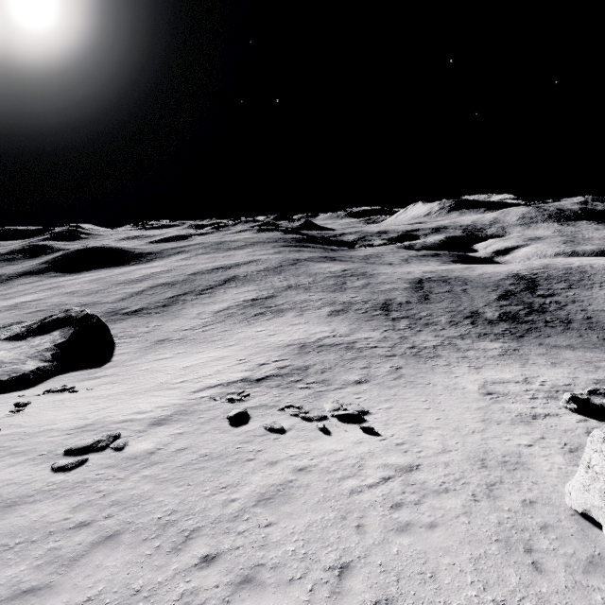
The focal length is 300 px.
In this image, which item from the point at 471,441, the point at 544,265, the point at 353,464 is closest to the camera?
the point at 353,464

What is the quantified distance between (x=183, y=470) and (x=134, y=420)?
6.41 m

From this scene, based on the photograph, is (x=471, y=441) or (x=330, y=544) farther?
(x=471, y=441)

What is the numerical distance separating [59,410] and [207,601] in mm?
16701

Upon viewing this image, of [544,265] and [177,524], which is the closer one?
[177,524]

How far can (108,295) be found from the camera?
71.4m

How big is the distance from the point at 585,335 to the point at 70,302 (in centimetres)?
8999

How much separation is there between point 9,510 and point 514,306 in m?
52.6

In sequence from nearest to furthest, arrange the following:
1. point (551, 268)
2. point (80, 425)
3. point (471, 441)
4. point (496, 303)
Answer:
point (471, 441)
point (80, 425)
point (496, 303)
point (551, 268)

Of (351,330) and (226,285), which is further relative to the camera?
(226,285)

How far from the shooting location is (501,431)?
1396 cm

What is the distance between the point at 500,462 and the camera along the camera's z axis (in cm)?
1130

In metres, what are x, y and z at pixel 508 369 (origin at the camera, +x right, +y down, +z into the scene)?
(16.75, 5.43, 24.64)

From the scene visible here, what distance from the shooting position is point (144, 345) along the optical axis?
130ft

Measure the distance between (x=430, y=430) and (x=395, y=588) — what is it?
8420 millimetres

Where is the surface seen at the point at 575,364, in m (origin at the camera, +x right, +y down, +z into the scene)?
(24.30, 5.52, 26.95)

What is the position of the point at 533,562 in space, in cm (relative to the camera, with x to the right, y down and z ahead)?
(549, 619, 719)

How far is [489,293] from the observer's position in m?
49.6

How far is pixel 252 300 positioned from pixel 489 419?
4517cm

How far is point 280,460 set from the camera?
1162 cm

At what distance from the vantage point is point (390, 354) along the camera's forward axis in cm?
2728

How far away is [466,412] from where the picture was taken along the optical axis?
16.2 meters

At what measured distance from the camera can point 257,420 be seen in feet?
51.3
